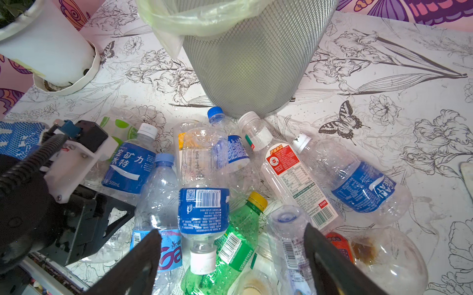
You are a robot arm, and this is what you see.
Horizontally in the image, is the blue-labelled bottle at (x=204, y=195) on the left or the right of the dark blue label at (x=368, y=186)?
(1) left (2) right
Answer: 1
Assuming the green bottle at (x=237, y=244) stays put, should the white cap at (x=146, y=129) be carried down or up in the picture to reach it?
(1) up (2) down
Answer: 2
The white cap at (x=146, y=129) doesn't move, so does the blue-labelled bottle at (x=204, y=195) have to travel farther from the camera or closer to the camera to get to it?
(1) farther (2) closer
Answer: 1
Seen in the photo, is the green bottle at (x=237, y=244) positioned left or right of the dark blue label?
(1) right (2) left
Answer: 2
The dark blue label is fixed in place; which horizontal direction should the white cap at (x=146, y=129) be shifted to reach it?
(1) right (2) left
Answer: 1
depth relative to the camera, the white cap at (x=146, y=129) vs the green bottle at (x=237, y=244): farther or closer?
(1) farther (2) closer
Answer: 1
In the photo, compared with the green bottle at (x=237, y=244), is the blue-labelled bottle at (x=204, y=195) down or up?
(1) down (2) up
Answer: 2
